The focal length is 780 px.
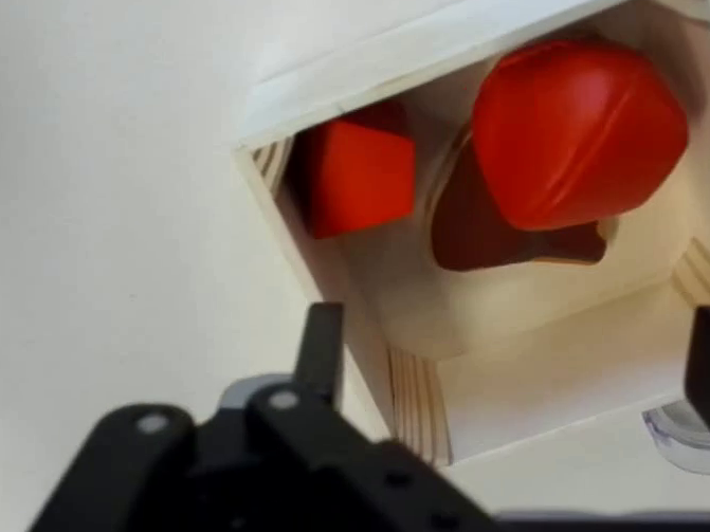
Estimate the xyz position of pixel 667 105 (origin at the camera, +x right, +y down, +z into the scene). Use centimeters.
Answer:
(8.9, -4.6, 21.8)

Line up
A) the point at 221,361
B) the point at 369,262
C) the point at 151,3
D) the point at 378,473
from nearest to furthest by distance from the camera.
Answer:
the point at 378,473 → the point at 151,3 → the point at 369,262 → the point at 221,361

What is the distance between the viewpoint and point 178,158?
10.69 inches

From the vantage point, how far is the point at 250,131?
21.0 cm

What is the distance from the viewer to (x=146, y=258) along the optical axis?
0.289 metres

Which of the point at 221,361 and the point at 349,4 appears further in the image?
the point at 221,361

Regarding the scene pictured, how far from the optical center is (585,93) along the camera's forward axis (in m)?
0.212

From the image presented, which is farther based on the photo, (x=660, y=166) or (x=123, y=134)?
(x=123, y=134)

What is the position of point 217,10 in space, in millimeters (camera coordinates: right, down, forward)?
(-44, -82, 249)

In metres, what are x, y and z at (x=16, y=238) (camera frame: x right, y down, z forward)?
(-0.123, -0.010, 0.285)

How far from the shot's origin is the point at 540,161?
218mm

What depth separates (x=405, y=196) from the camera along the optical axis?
23.5 cm

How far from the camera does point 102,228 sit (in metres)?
0.283

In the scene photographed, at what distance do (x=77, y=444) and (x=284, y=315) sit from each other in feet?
0.355

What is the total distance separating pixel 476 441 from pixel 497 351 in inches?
1.95

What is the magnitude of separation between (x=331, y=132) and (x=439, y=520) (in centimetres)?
15.2

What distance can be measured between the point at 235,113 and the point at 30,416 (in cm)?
15.7

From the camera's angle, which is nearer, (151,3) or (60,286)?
(151,3)

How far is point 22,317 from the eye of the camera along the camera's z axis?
0.985 ft

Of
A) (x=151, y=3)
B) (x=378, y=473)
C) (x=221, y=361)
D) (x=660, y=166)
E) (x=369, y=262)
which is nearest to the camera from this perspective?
(x=378, y=473)

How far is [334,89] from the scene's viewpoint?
0.212 m

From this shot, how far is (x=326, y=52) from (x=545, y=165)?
8.5 cm

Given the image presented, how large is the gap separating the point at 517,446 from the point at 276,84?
14.2 centimetres
